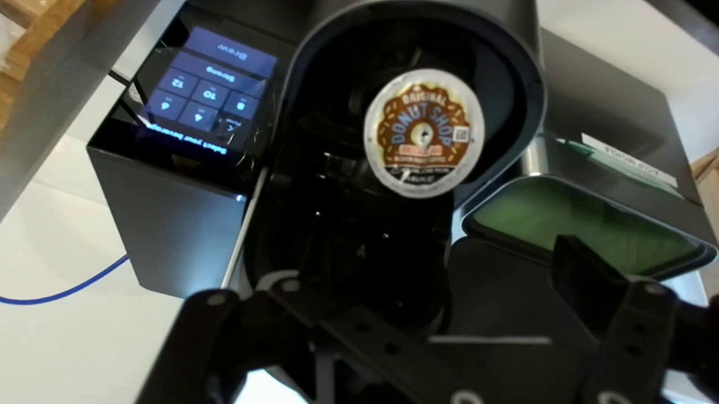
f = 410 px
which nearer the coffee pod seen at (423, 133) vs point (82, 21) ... coffee pod seen at (423, 133)
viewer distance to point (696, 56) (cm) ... 45.8
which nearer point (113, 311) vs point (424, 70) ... point (424, 70)
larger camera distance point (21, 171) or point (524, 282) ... point (524, 282)
